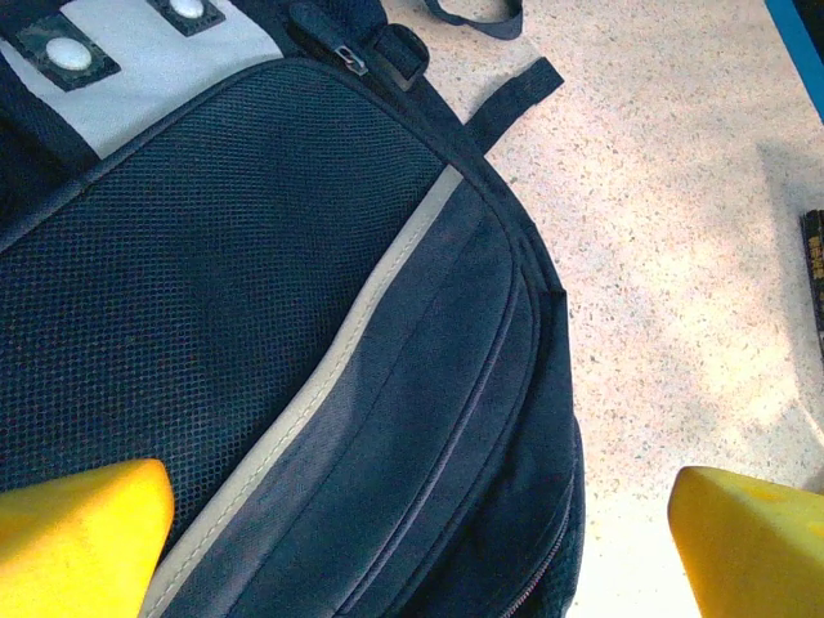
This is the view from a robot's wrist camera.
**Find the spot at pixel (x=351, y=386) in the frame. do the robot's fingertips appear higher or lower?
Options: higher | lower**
lower

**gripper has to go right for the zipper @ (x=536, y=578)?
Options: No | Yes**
Yes

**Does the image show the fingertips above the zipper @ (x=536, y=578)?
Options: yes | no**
yes

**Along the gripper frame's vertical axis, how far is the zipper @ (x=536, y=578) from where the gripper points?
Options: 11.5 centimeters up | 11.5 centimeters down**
11.5 centimeters down

